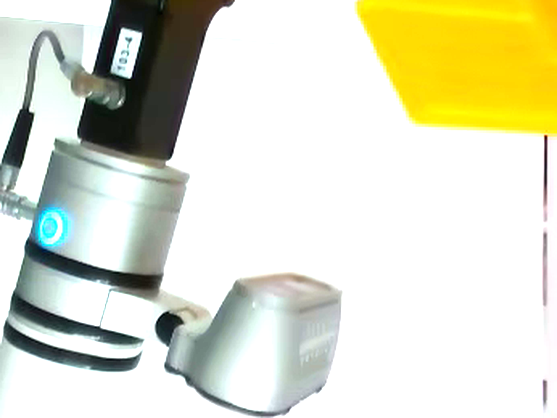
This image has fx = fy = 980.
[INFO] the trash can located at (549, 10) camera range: 406 millimetres.
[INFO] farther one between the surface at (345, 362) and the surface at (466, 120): The surface at (345, 362).
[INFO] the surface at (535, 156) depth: 885 millimetres.
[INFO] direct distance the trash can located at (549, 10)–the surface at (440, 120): 130 millimetres.
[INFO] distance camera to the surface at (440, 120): 530 millimetres.
